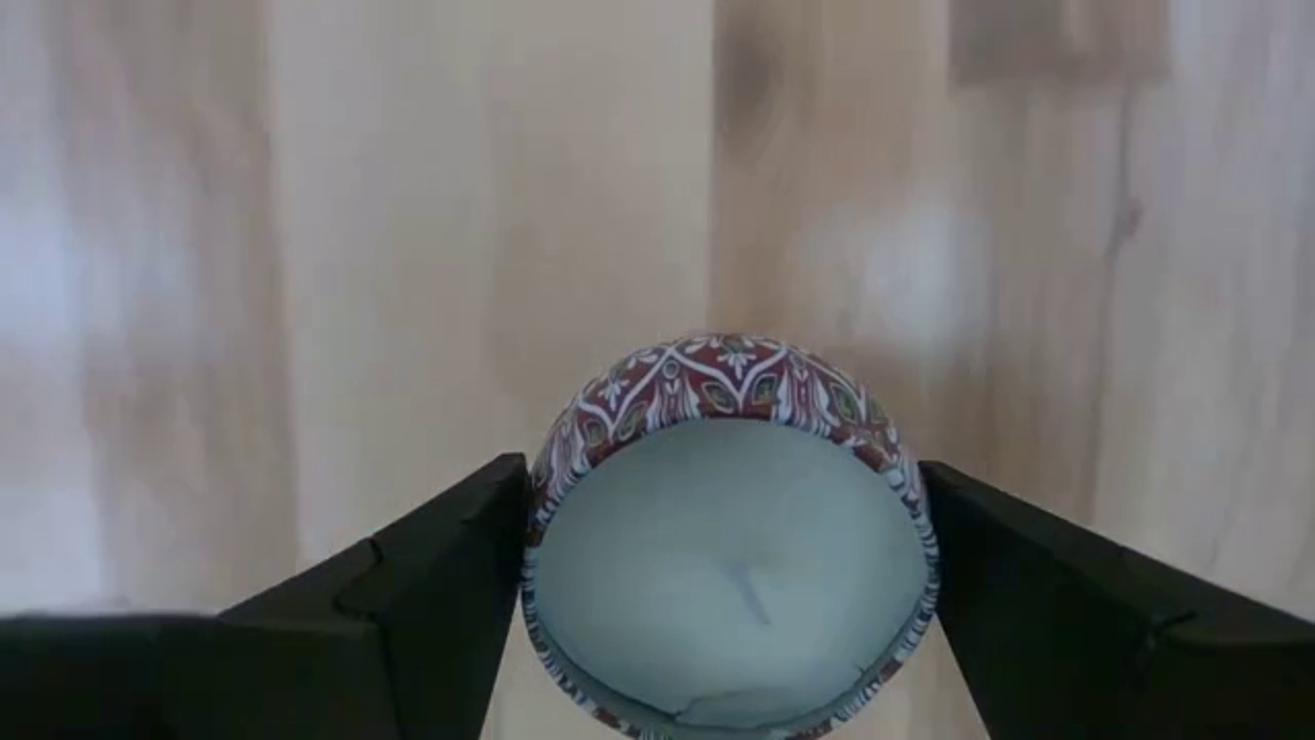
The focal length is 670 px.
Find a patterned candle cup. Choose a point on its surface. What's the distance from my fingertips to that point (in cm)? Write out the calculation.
Where the fingertips would meet: at (721, 487), depth ≈ 10.9 cm
Patterned candle cup: at (728, 588), depth ≈ 9.8 cm
Forward = object depth − fingertip depth = 9.8 − 10.9 = -1.1 cm
Right of the fingertips ≈ 0.0 cm
Down from the fingertips ≈ 1.3 cm
Distance = √(forward² + right² + down²) = √((-1.1)² + 0.0² + 1.3²) = 1.7 cm
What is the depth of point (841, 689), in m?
0.10
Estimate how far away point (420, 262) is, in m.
0.13
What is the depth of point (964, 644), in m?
0.09
